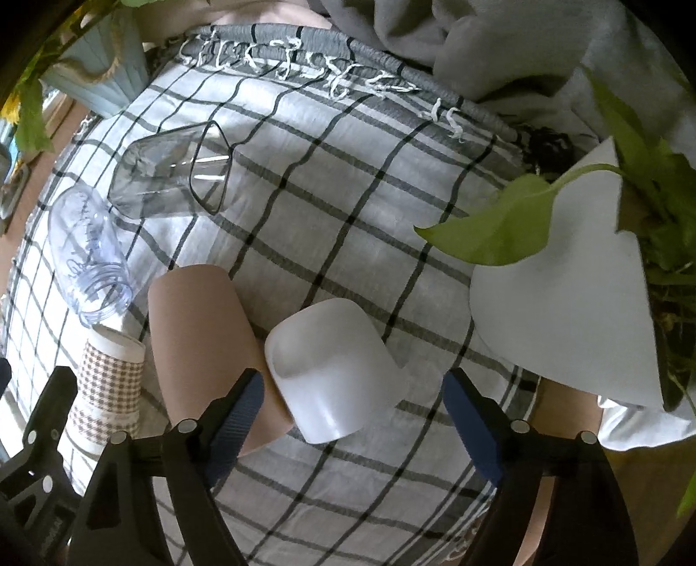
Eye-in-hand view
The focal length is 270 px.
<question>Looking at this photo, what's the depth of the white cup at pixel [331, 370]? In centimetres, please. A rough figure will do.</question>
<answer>13</answer>
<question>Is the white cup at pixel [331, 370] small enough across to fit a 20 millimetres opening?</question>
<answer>No.</answer>
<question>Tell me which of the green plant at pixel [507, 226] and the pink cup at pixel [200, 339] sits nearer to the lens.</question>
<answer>green plant</answer>
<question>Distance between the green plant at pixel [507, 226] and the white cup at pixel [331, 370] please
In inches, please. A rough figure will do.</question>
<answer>4</answer>
